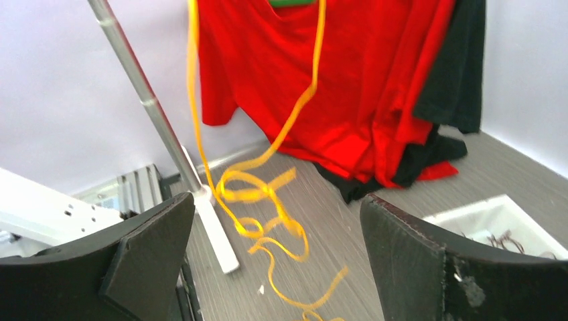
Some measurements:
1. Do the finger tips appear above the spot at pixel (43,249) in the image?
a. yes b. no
a.
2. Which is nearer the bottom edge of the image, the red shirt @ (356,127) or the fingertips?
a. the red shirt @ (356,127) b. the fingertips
b.
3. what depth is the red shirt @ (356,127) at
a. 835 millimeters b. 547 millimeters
b.
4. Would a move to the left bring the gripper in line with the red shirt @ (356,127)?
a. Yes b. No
b.
